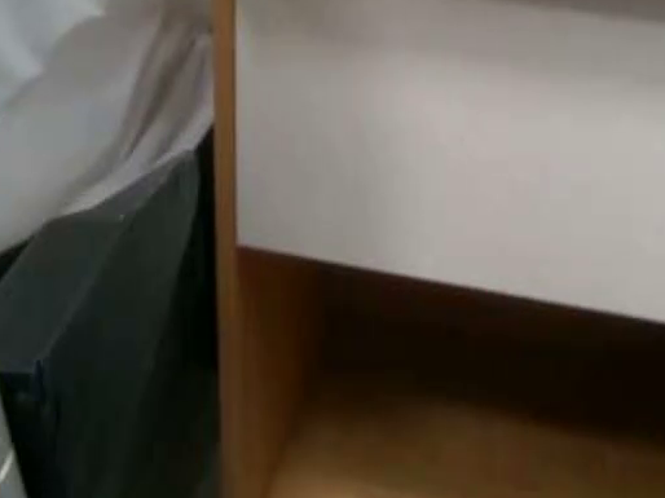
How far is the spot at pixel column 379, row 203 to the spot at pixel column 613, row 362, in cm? Around 42.7 centimetres, point to point.
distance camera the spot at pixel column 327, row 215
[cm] Its depth is about 37.7 centimetres.
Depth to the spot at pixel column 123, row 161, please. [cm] 39.3 centimetres, roughly.
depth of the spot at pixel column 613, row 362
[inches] Roughly 26.4 inches.
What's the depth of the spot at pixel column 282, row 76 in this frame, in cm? Looks like 35.4 centimetres.
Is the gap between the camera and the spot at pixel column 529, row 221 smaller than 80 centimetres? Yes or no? Yes
